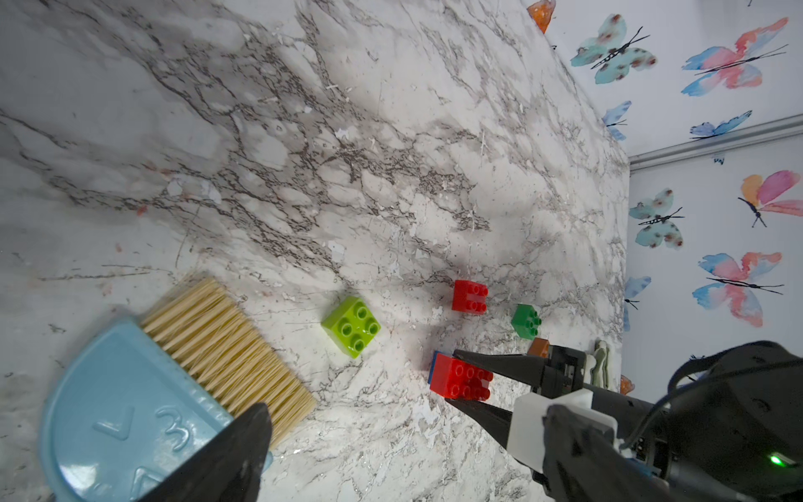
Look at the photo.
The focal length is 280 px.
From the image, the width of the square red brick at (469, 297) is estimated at 3.7cm.
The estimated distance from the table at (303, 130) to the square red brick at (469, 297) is 21.0cm.
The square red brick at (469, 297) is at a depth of 29.5cm.
